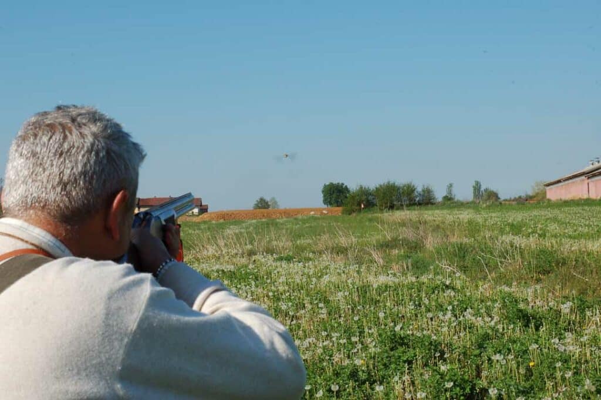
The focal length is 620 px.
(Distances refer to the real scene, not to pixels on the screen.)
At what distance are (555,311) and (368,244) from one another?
10.3 metres

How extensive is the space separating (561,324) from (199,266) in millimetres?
8536

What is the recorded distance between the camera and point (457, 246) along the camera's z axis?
566 inches

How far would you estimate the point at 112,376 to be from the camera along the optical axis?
160cm

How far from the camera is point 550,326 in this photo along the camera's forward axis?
22.5 ft

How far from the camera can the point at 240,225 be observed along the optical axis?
4091 cm

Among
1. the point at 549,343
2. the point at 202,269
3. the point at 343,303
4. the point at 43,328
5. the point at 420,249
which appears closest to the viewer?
the point at 43,328

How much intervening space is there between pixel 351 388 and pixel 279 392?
345 centimetres

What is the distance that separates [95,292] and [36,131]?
560 millimetres

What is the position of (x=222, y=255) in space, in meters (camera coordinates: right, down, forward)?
(-2.03, 1.44, 16.08)

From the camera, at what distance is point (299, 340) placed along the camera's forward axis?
6766 mm

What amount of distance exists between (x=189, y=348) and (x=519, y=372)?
4509mm

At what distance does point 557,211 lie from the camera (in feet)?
118

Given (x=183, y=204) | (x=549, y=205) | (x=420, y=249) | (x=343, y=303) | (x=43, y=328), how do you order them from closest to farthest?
(x=43, y=328) → (x=183, y=204) → (x=343, y=303) → (x=420, y=249) → (x=549, y=205)

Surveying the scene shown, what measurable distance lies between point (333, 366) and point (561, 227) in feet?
56.0

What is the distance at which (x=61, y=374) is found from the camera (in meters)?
1.58

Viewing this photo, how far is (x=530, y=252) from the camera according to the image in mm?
12727

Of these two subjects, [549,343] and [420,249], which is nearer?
[549,343]

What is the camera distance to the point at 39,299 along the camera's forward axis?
5.25ft

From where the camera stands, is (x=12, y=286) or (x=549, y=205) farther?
(x=549, y=205)

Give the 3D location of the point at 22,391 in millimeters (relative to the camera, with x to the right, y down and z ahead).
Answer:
(-711, 488, 1585)

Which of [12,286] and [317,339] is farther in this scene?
[317,339]

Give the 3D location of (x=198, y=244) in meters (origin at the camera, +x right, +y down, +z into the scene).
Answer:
(-3.07, 1.34, 18.69)
